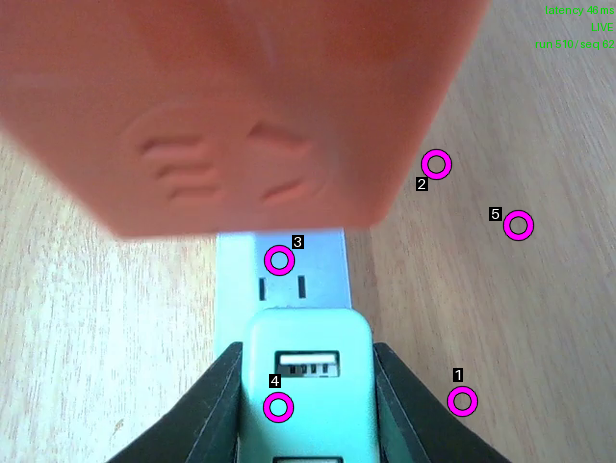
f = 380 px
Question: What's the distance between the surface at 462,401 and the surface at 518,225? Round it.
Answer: My estimate is 8 centimeters.

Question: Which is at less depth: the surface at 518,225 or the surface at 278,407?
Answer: The surface at 278,407 is closer.

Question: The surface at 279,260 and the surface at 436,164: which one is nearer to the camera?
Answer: The surface at 279,260 is closest.

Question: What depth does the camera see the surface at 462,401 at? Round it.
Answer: The camera is 14 centimeters from the surface at 462,401.

